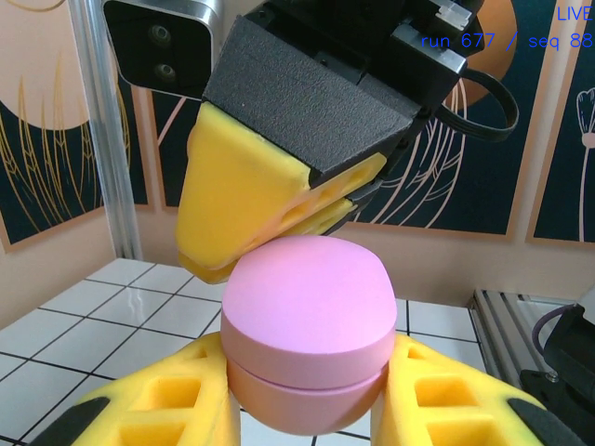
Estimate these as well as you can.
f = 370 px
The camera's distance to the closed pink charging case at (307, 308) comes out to 3 inches.
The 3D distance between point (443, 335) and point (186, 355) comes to 22 inches.
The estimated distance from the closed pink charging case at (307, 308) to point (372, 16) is 3 inches.
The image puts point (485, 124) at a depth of 23 inches.
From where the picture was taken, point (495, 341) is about 21 inches away.
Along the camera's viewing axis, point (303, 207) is 4 inches out.
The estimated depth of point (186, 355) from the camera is 3 inches.
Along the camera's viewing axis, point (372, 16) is 4 inches out.
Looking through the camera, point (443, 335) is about 22 inches away.
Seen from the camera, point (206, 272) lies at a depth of 4 inches.
